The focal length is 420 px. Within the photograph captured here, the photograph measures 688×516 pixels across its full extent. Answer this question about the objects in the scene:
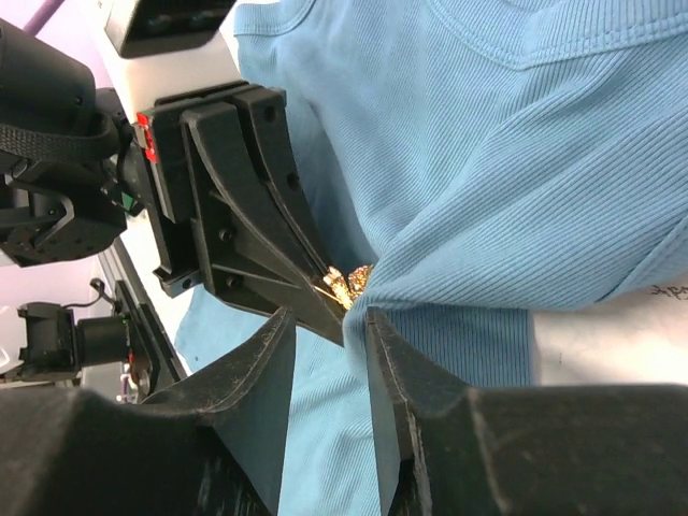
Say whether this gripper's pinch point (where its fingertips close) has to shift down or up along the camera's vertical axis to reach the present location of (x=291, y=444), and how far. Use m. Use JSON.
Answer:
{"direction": "down", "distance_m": 0.104}

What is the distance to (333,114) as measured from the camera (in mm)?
236

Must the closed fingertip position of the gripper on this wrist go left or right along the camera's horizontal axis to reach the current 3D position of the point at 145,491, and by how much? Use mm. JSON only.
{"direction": "left", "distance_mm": 17}

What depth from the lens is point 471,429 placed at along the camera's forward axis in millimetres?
36

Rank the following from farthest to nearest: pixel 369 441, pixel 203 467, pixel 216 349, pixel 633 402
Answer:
pixel 216 349
pixel 369 441
pixel 203 467
pixel 633 402

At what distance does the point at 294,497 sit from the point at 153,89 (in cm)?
25.9

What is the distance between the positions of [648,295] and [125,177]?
24.0cm

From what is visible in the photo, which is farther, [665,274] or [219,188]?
[219,188]

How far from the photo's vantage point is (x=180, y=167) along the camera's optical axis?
0.18m

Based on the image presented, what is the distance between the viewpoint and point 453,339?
169 millimetres

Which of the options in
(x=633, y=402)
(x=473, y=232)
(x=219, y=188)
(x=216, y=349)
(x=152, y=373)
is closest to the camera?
(x=633, y=402)

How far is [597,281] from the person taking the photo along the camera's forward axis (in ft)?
0.41

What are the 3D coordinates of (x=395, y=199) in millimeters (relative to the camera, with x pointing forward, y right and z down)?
(205, 23, -29)

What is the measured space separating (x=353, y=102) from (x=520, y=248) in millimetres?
133

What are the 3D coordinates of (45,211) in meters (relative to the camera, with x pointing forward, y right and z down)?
(0.244, -0.176, -0.029)

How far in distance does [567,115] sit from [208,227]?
0.504ft

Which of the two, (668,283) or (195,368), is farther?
(195,368)

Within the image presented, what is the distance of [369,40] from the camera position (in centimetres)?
21.6

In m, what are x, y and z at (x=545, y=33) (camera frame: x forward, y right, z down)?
(0.147, 0.070, -0.080)

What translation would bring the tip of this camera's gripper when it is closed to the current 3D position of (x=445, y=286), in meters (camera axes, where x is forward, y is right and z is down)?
(-0.001, 0.041, -0.011)

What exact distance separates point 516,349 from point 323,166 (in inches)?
5.89

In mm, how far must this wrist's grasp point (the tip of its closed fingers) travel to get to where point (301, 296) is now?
56

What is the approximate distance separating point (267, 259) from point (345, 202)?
2.28 inches

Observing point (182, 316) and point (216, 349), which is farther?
point (182, 316)

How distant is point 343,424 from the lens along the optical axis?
0.791ft

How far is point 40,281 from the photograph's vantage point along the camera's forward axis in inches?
29.35

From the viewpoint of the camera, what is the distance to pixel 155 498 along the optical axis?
5.0 centimetres
